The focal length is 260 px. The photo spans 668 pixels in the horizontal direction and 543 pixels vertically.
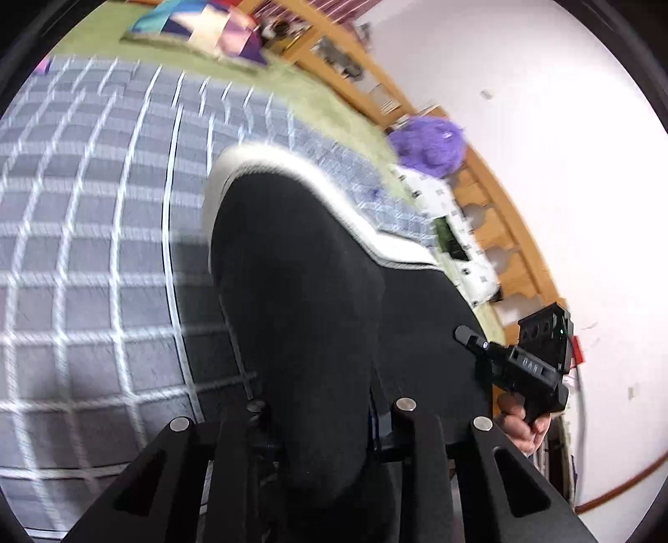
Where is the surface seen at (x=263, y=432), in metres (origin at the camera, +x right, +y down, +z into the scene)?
(-0.021, 0.045, 0.071)

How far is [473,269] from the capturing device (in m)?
0.83

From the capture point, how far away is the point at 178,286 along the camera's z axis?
142 mm

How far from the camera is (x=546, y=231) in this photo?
86.4 cm

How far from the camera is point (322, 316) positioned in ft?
0.29

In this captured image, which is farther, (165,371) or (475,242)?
(475,242)

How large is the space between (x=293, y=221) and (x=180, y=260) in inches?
3.88

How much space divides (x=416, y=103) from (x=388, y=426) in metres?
1.77

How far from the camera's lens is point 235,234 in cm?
10.3

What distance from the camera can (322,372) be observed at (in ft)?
0.27

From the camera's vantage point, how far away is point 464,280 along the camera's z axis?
794mm

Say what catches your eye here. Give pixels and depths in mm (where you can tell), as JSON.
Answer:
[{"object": "purple plush toy", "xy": [430, 146], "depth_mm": 1023}, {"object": "wooden bed rail", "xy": [501, 217], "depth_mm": 1011}, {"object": "white spotted pillow", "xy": [451, 234], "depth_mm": 867}, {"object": "white waistband", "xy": [292, 167]}, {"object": "black pants", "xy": [309, 292], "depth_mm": 92}, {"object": "grey checked bedspread", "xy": [84, 250]}]

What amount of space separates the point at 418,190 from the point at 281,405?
1018 millimetres

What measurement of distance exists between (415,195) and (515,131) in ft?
2.64

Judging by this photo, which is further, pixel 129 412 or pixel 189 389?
pixel 189 389

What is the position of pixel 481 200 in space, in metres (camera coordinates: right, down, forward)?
(0.757, -0.449, 1.071)

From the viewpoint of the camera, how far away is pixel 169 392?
0.11 metres

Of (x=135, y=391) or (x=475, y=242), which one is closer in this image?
(x=135, y=391)
